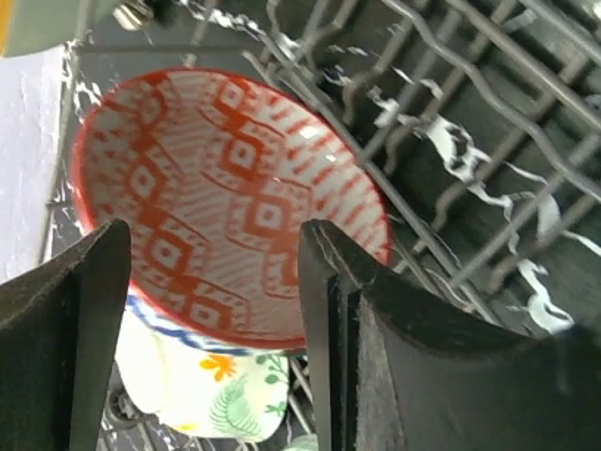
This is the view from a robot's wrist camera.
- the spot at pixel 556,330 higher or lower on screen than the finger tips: lower
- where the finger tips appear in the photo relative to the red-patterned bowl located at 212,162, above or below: below
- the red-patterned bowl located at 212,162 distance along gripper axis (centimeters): 6.5
